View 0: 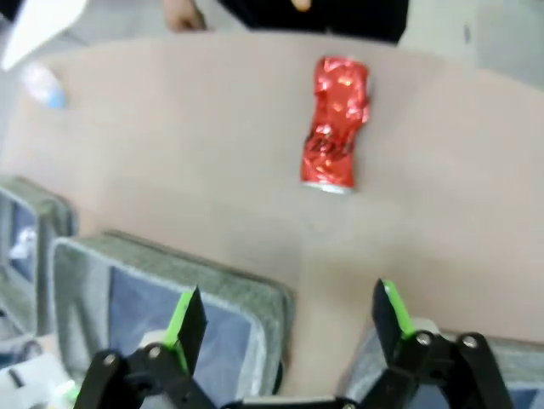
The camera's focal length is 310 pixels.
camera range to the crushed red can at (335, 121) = 263 millimeters
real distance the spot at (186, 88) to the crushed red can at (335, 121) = 202 millimeters
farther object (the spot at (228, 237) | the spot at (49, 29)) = the spot at (49, 29)
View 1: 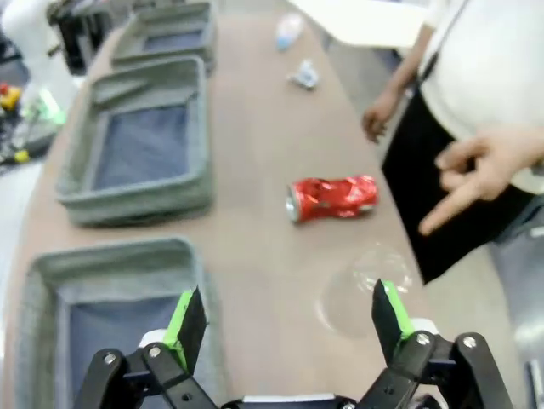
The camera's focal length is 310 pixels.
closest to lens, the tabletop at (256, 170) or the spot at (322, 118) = the tabletop at (256, 170)
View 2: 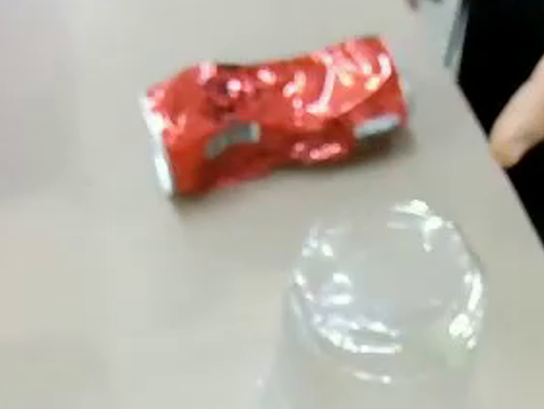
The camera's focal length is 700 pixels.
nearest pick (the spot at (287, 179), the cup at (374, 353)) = the cup at (374, 353)
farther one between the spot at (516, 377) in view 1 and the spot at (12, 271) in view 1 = the spot at (516, 377) in view 1
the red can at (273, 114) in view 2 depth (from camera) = 329 millimeters
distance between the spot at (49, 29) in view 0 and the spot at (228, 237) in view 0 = 1028 millimeters
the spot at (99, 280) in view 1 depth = 341 millimeters
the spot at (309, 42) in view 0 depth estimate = 311 millimeters
